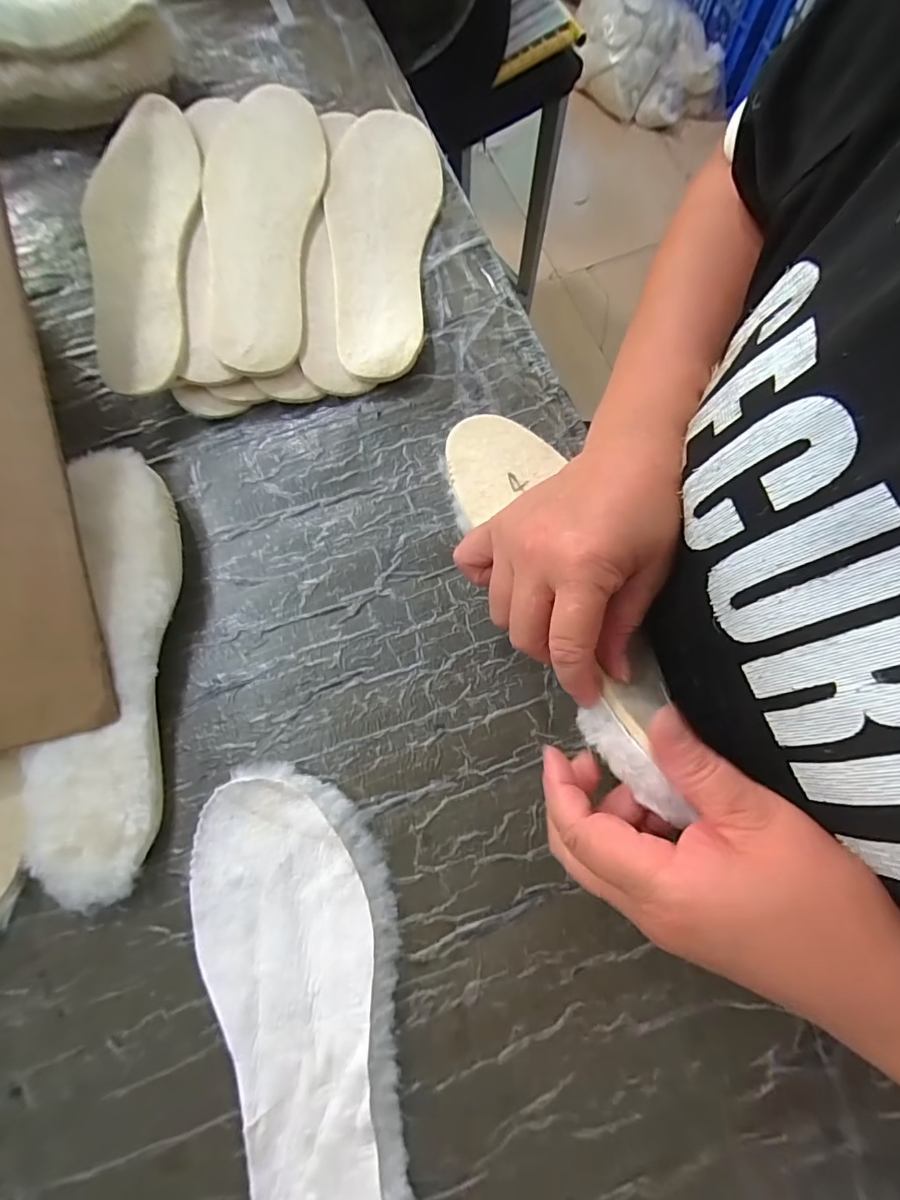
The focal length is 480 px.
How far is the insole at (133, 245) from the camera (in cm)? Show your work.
Edge pixels: (151, 93), (122, 395)
Physical size ≈ 22.1 cm
Size in the image = √((151 - 122)² + (395 - 93)²) = 303 px
Depth = focal length × physical size / size in the image = 480 × 22.1 / 303 = 35.0 cm
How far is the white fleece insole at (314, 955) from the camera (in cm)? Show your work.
Edge pixels: (286, 765), (308, 1199)
Physical size ≈ 23.2 cm
Size in the image = √((308 - 286)² + (1199 - 765)²) = 435 px
Depth = focal length × physical size / size in the image = 480 × 23.2 / 435 = 25.6 cm
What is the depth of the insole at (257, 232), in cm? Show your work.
Edge pixels: (266, 84), (266, 377)
Physical size ≈ 21.5 cm
Size in the image = 377 - 84 = 293 px
Depth = focal length × physical size / size in the image = 480 × 21.5 / 293 = 35.2 cm
